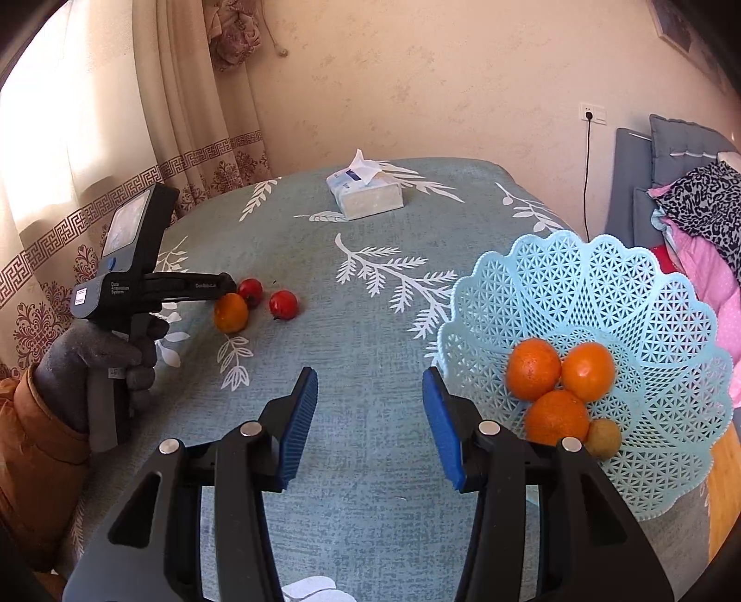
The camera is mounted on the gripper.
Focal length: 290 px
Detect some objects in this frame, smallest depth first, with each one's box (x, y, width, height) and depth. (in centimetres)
1. orange fruit: [524, 389, 66, 56]; 11.3 cm
2. orange fruit: [561, 342, 54, 61]; 12.0 cm
3. orange fruit: [505, 338, 56, 63]; 13.8 cm
4. red tomato: [269, 290, 30, 30]; 25.0 cm
5. white tissue pack: [327, 150, 76, 70]; 37.7 cm

